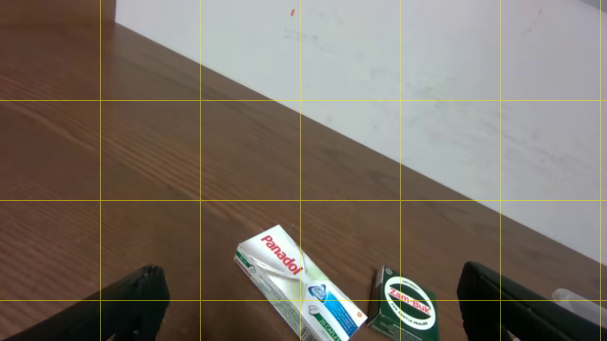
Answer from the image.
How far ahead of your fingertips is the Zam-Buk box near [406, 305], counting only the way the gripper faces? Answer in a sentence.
The axial distance from the jaws to the Zam-Buk box near [406, 305] is 13.7 cm.
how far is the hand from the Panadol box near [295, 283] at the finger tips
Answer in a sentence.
From the end effector fingertips to the Panadol box near [295, 283] it is 17.6 cm.
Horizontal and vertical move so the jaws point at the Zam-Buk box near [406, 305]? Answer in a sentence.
Aligning the claw with the Zam-Buk box near [406, 305] in the tool frame takes 9.7 cm right and 17.3 cm down.
